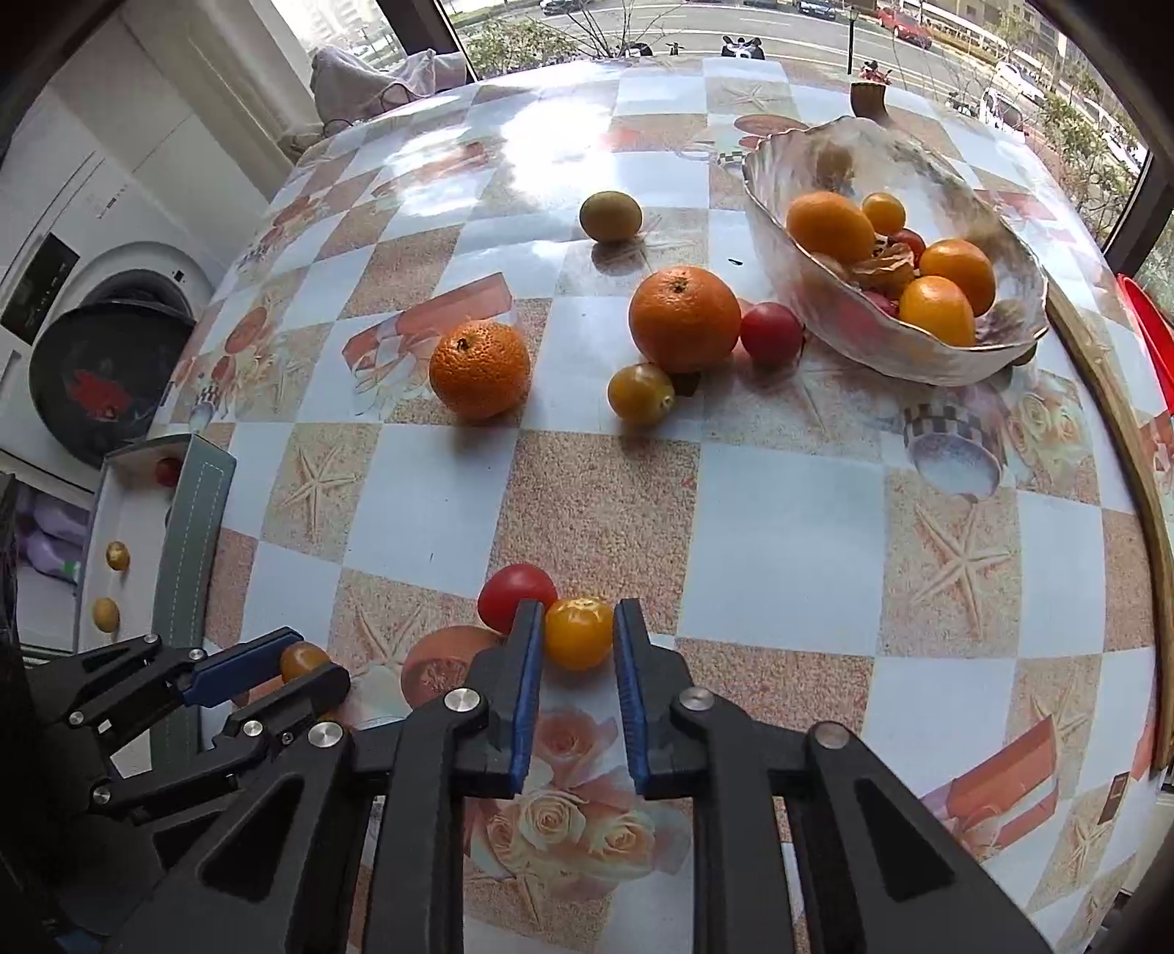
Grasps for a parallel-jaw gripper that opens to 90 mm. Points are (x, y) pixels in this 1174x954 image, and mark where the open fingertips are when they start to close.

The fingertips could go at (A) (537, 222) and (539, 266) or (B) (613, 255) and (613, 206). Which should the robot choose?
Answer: B

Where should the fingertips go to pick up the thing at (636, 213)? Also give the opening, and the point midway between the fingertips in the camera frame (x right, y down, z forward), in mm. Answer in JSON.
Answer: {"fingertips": [[542, 238], [688, 224]], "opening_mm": 69, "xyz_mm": [17, -124, 178]}

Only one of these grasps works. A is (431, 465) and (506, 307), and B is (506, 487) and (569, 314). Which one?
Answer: A

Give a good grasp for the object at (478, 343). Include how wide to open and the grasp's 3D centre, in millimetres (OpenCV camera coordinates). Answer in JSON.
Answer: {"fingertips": [[431, 431], [552, 336]], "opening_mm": 59, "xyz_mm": [-32, -45, 165]}

